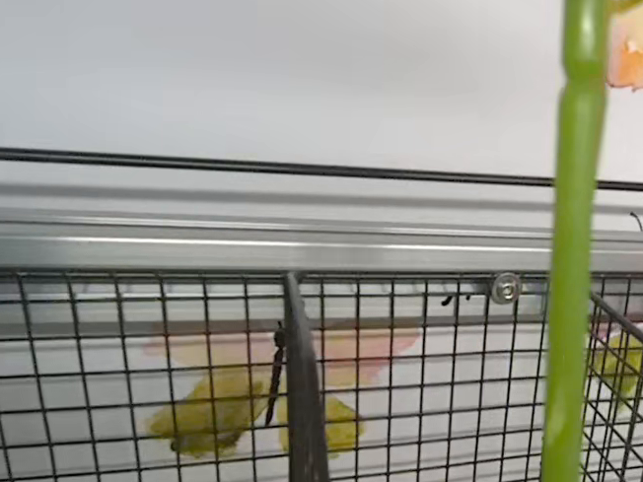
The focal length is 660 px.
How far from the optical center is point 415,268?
27.1cm

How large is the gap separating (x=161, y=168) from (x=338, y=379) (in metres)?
0.11

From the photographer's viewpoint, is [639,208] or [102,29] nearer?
[102,29]

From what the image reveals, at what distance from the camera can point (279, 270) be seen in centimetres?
26.8

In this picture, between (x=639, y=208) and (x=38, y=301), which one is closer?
(x=38, y=301)

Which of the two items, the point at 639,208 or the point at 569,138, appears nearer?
the point at 569,138

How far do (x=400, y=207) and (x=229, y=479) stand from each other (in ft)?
0.46

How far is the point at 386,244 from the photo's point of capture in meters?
0.27

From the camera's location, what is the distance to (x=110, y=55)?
10.55 inches

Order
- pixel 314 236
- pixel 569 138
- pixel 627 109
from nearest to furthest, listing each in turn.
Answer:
pixel 569 138 < pixel 314 236 < pixel 627 109

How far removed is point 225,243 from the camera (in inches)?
10.28

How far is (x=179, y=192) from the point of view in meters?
0.27

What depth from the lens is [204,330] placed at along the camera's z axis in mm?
292

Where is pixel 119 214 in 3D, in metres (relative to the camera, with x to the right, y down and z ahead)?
(-0.064, -0.007, 0.270)

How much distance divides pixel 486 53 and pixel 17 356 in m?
0.21

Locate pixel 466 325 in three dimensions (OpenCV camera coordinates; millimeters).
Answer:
(67, 37, 305)

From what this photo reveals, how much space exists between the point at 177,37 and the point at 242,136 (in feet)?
0.12

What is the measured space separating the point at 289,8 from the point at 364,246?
8.4 centimetres

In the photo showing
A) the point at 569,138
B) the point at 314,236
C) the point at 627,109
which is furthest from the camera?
the point at 627,109

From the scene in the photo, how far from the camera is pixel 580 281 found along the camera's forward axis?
0.06 metres

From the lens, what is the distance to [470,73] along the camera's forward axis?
276 mm

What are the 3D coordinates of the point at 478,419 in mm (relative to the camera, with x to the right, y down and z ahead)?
(75, 81, 312)

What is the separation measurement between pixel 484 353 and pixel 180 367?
0.415 ft
